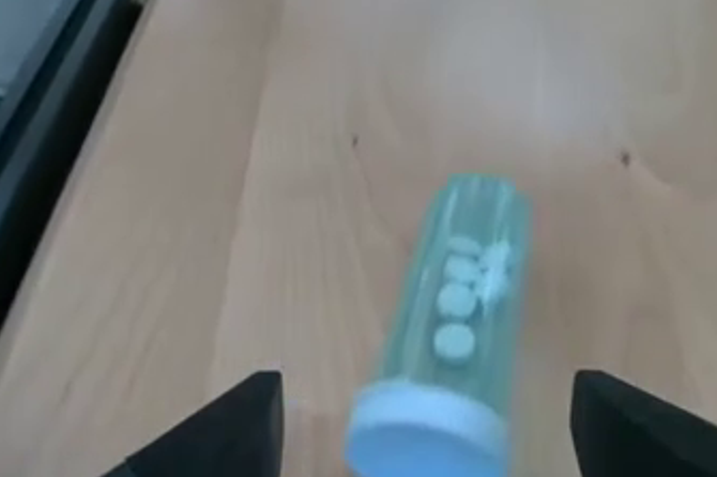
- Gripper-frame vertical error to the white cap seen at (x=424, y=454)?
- down by 0.009 m
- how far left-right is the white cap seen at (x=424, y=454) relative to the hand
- left by 0.003 m
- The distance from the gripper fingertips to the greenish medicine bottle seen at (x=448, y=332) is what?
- 0.016 m
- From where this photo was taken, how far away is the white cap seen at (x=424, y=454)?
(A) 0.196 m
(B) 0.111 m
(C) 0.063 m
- B
